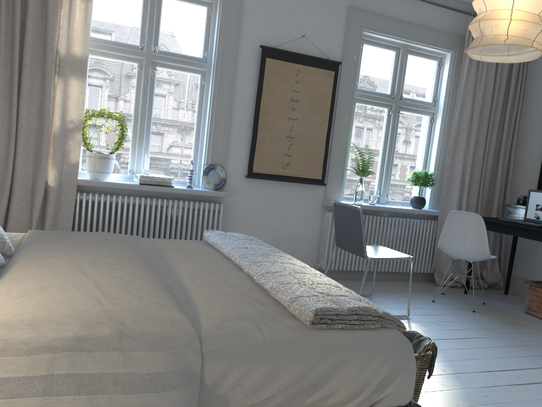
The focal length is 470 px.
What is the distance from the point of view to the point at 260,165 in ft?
13.6

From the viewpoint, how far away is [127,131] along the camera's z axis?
3736 mm

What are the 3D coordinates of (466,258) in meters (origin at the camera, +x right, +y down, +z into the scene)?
(1.65, 0.39, 3.97)

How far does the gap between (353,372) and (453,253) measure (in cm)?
295

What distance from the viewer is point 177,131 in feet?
13.2

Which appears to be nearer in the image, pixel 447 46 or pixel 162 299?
pixel 162 299

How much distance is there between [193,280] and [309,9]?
3.20 metres

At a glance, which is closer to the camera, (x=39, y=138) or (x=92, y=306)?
(x=92, y=306)

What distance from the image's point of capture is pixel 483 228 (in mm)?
3845

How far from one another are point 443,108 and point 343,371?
4.07 metres

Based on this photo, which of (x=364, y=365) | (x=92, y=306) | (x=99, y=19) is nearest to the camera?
(x=92, y=306)

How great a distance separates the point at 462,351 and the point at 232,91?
8.67 ft

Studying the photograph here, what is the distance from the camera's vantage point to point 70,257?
1.66 meters

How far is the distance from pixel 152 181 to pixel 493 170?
136 inches

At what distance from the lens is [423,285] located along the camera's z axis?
470 cm

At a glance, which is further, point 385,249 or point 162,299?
point 385,249

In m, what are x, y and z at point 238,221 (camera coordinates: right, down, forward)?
(-0.29, 0.08, 4.18)

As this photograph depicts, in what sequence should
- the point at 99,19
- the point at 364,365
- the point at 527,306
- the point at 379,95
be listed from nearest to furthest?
the point at 364,365
the point at 99,19
the point at 527,306
the point at 379,95

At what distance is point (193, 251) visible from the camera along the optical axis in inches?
90.0

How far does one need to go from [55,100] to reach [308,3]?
228cm

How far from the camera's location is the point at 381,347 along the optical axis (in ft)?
4.68

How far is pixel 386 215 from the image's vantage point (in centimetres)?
472

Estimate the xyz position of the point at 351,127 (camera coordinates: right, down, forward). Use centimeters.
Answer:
(78, -82, 457)
